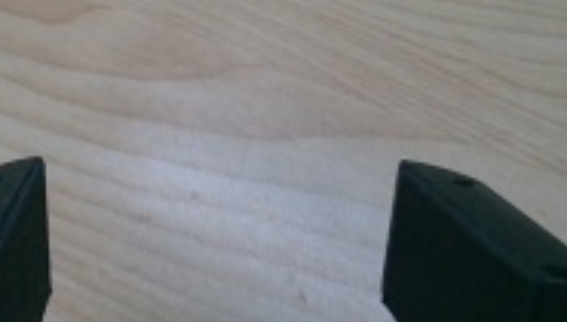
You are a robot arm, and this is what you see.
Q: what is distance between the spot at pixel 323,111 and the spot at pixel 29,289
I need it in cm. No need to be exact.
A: 10 cm.
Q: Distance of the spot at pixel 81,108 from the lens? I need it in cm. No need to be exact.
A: 18 cm.
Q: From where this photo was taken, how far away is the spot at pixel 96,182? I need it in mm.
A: 165 mm.
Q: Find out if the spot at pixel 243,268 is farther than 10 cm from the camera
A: Yes.
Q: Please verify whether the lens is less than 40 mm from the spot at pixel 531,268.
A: No.
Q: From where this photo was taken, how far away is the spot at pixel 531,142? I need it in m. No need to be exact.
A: 0.17 m.
